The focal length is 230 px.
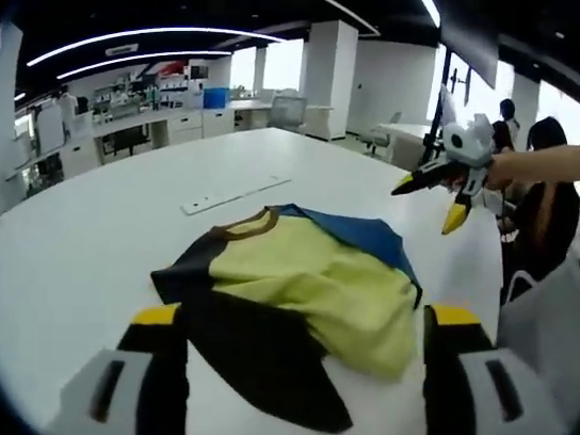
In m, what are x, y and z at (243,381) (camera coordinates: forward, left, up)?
(0.182, 0.050, -0.168)

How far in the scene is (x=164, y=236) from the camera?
37.2 centimetres

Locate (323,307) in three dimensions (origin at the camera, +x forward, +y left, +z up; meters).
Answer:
(0.220, -0.034, -0.094)

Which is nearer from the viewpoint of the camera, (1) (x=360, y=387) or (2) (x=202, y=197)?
(1) (x=360, y=387)

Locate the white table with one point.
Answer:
(80,252)

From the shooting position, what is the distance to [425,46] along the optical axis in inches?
119.54

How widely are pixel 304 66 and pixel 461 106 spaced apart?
14.888 ft

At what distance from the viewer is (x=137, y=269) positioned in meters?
0.295

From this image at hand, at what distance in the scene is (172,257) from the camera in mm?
329

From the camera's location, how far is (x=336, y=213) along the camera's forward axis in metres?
0.475

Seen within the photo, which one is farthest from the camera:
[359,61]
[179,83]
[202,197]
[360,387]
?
[179,83]

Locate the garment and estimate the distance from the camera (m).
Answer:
(293, 294), 0.250 m

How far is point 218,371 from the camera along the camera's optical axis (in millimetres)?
190

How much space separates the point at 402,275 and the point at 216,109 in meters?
2.597

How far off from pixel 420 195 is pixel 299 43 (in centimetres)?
593.9

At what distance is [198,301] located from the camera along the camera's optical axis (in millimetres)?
251

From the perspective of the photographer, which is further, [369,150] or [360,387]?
[369,150]

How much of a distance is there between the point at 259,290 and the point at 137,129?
321.6 centimetres

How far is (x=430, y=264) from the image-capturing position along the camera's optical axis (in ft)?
1.129
